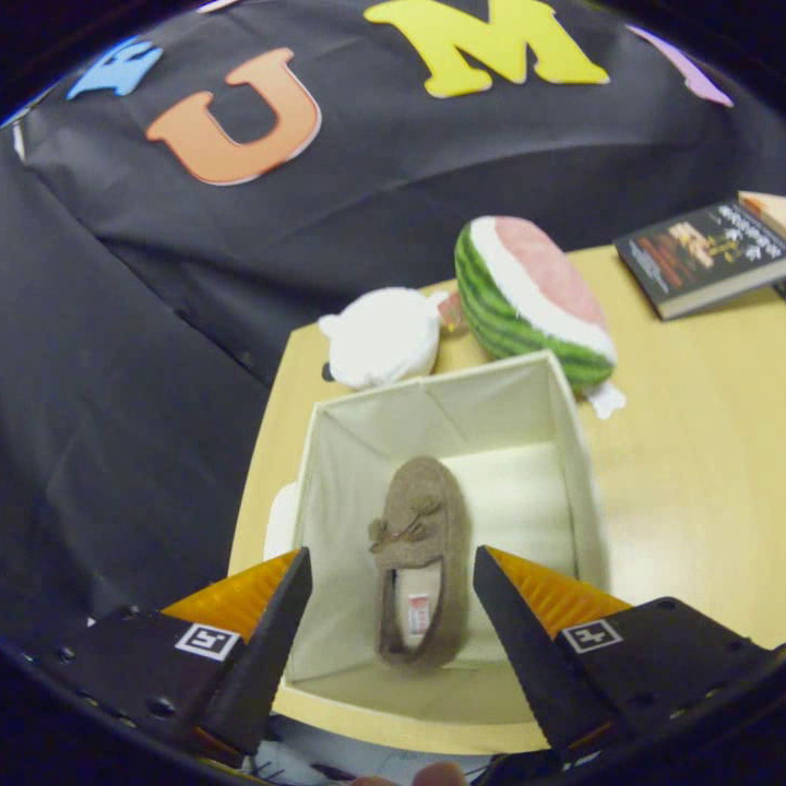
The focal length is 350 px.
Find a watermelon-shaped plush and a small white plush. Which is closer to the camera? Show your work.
Watermelon-shaped plush: pixel (534, 309), depth ≈ 32.1 cm
Small white plush: pixel (383, 331), depth ≈ 42.5 cm
Comparison: 32.1 < 42.5
Answer: watermelon-shaped plush
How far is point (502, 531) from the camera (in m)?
0.311
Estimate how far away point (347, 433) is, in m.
0.328
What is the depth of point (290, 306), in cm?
75.9
